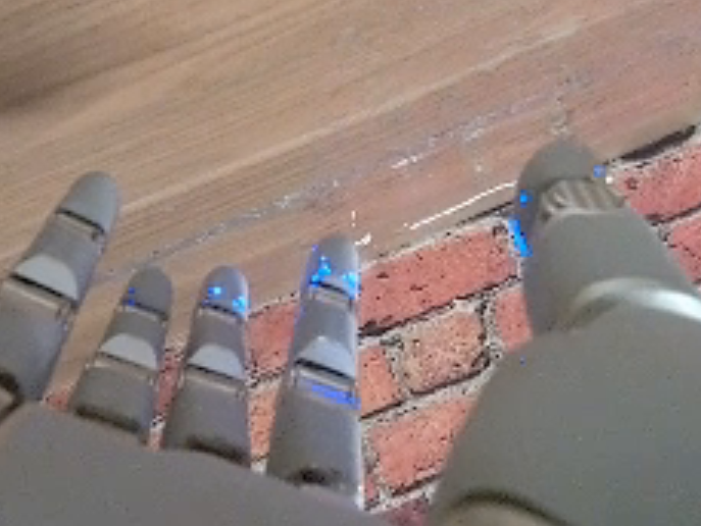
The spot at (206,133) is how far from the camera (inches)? 11.7 inches.
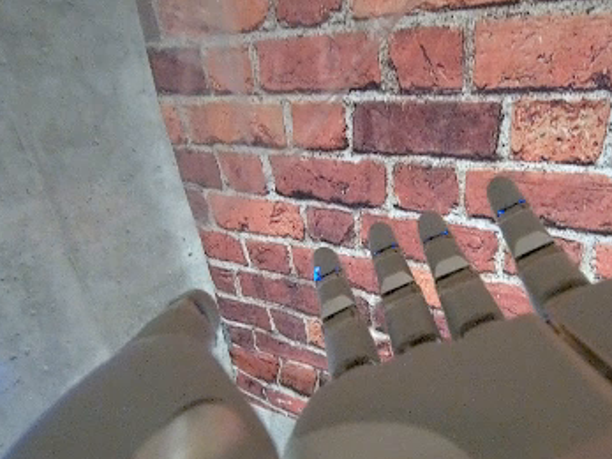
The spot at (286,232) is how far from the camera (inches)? 25.2 inches.
